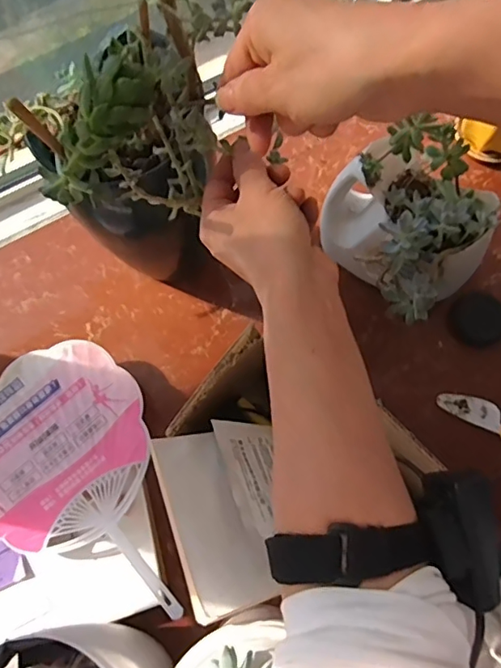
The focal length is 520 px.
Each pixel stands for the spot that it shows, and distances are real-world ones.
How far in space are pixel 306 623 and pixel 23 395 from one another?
40.8cm

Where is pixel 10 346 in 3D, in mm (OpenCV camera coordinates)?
(-273, 14, 592)

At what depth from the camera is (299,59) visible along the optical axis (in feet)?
0.806

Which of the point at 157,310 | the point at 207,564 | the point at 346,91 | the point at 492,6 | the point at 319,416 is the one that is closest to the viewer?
the point at 492,6

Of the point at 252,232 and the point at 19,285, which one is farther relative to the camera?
the point at 19,285

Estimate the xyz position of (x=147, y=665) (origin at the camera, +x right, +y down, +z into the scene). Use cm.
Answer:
(-8.2, 26.5, 40.8)

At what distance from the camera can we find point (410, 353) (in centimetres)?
59.7

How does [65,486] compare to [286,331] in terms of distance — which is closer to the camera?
[286,331]

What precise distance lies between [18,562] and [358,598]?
1.399 feet

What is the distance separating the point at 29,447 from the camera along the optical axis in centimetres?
52.8

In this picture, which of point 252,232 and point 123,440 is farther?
point 123,440

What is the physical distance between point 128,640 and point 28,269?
418mm

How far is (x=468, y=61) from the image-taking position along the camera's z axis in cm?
21.5

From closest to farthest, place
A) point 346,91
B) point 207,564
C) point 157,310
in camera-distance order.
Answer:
point 346,91 < point 207,564 < point 157,310

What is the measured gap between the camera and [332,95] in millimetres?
243

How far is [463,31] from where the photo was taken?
8.29 inches

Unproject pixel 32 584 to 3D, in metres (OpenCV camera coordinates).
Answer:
(-0.221, 0.254, 0.521)

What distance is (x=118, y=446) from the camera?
52.4 cm

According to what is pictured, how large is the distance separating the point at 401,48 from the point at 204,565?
1.081 feet

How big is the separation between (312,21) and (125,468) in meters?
0.427

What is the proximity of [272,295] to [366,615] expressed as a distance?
16.8 centimetres

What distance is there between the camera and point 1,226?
2.067 ft

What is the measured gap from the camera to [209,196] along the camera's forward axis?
1.177 feet
